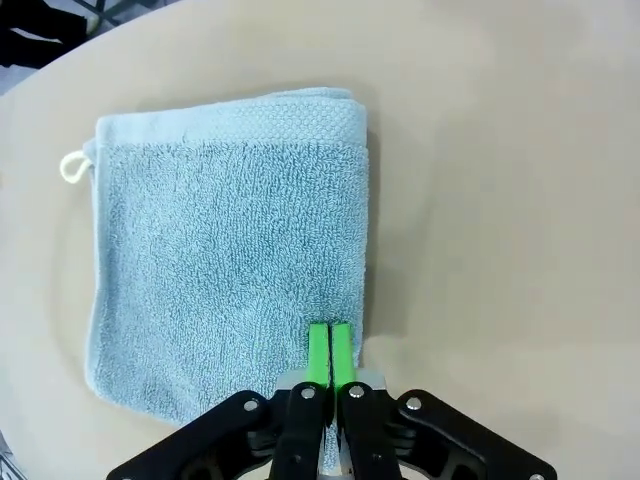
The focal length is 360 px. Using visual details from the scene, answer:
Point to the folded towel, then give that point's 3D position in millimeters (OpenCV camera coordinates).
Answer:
(224,241), at (-43, -2, 156)

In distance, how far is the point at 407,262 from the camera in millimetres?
156

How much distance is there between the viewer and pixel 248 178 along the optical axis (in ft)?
0.483

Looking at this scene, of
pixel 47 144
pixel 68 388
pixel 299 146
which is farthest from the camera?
pixel 68 388

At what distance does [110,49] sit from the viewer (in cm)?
20.0

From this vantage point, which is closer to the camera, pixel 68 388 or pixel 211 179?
pixel 211 179

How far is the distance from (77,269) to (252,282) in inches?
6.84

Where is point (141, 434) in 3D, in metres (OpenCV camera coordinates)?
(-0.144, 0.150, 0.238)

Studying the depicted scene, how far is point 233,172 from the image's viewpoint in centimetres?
14.9

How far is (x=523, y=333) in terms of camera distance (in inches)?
5.60

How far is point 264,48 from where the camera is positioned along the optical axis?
0.164m

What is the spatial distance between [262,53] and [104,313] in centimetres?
16.8

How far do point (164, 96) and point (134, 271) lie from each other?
0.336 ft

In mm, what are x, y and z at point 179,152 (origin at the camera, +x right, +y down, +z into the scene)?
(-66, -44, 156)

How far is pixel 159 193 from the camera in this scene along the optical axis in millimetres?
164

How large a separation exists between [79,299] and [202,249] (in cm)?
16.1

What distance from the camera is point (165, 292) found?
0.172m

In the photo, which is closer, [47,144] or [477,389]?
[477,389]
